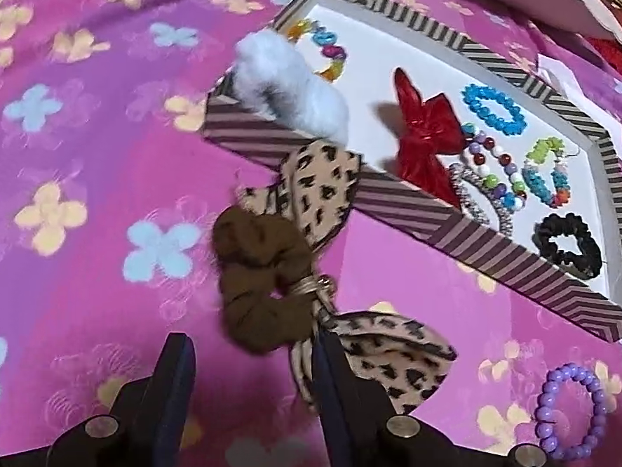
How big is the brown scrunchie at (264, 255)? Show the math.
True span ≈ 5.6 cm
Edges: (257, 215), (276, 348)
Span in pixels = √((276 − 257)² + (348 − 215)²) = 134 px
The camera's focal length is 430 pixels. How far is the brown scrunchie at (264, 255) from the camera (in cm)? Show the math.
Depth = focal length × true span ÷ span in pixels = 430 × 5.6 ÷ 134 = 18.0 cm
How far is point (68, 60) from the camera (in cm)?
26.9
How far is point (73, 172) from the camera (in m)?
0.223
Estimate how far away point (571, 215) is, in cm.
27.1
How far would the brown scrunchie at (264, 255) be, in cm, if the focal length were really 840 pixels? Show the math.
Depth = focal length × true span ÷ span in pixels = 840 × 5.6 ÷ 134 = 35.1 cm
